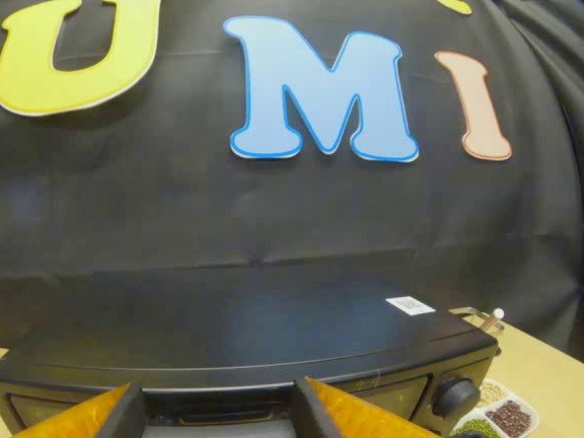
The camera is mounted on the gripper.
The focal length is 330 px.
Q1. Say the depth of the electric oven near (247, 353). (in centimeters)
A1. 17.3 centimetres

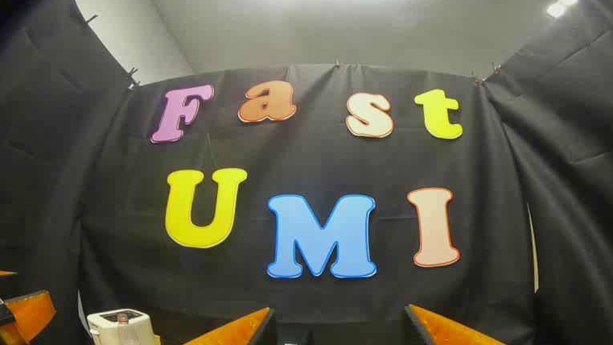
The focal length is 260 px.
Q2. Say the depth of pixel (304, 200). (in centimeters)
A2. 82.7 centimetres

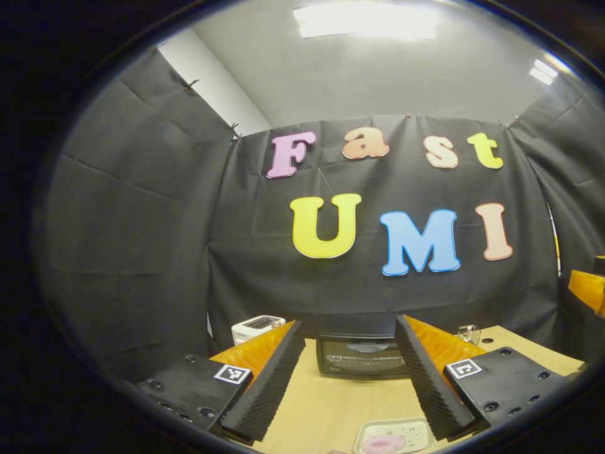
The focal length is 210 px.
Q3. Say the depth of the white toaster near (257, 328). (in centimeters)
A3. 61.9 centimetres

